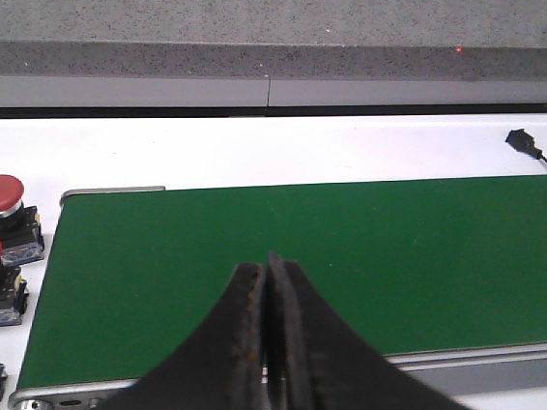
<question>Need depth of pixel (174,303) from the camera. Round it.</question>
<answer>0.31 metres</answer>
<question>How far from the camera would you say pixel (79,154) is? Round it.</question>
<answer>0.49 metres</answer>
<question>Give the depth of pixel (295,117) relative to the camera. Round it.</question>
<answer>0.57 metres</answer>
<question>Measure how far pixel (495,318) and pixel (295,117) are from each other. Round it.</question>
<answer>0.33 metres</answer>
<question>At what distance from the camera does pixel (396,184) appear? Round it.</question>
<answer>0.40 metres</answer>
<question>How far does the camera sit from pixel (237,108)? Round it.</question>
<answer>0.56 metres</answer>
